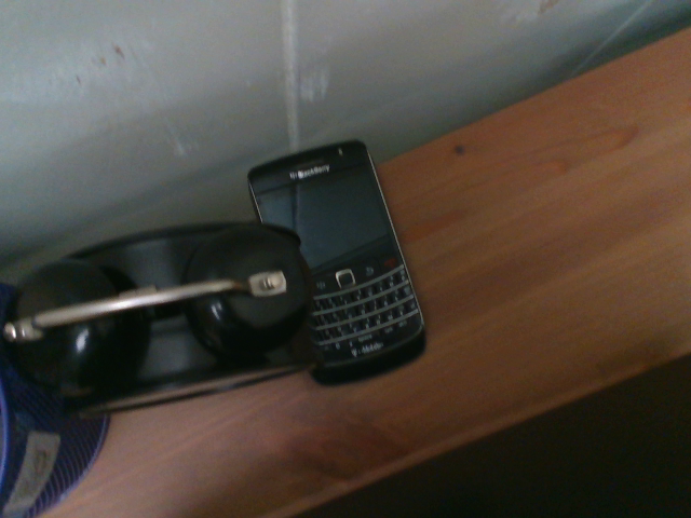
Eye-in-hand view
| point x=381, y=367 depth (from camera) | 10.7 inches |
| camera range to point x=275, y=51 | 8.2 inches |
| Euclidean distance point x=621, y=339 to point x=381, y=367 | 4.2 inches |
| 3D distance between point x=356, y=291 and point x=275, y=51 | 4.2 inches |
| range to point x=474, y=397 | 10.9 inches |
| 3D distance between point x=458, y=358 and point x=463, y=199 | 2.7 inches |
